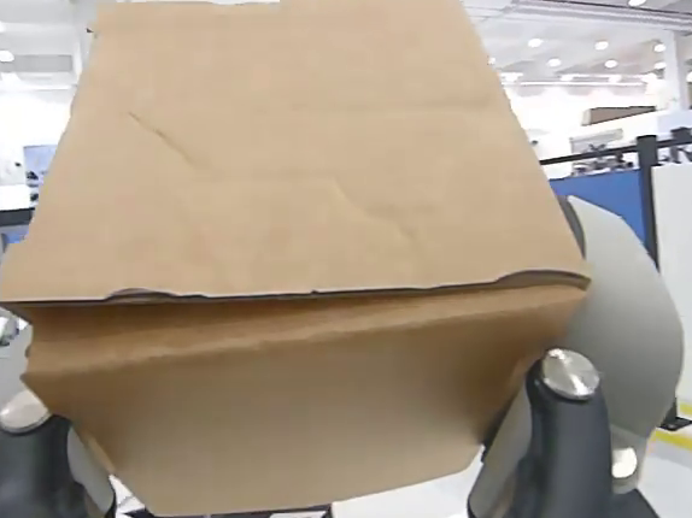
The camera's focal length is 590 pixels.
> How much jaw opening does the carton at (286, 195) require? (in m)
Around 0.084 m.
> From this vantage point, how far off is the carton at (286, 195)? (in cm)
Around 9.3 cm.
